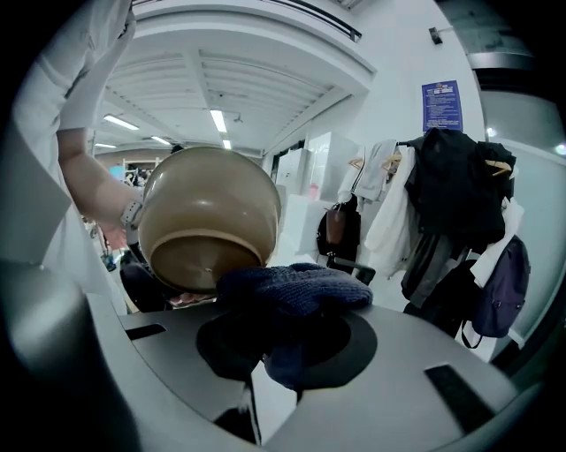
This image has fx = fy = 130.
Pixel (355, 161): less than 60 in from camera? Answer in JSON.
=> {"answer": true}
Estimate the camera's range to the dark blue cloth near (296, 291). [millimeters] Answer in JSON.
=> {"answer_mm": 74}
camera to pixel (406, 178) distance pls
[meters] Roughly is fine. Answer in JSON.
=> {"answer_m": 0.50}
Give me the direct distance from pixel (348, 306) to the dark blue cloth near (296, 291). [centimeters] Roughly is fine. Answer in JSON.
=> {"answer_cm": 4}
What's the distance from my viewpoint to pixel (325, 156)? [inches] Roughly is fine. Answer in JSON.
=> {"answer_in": 45}
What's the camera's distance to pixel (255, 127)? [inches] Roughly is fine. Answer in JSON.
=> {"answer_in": 119}
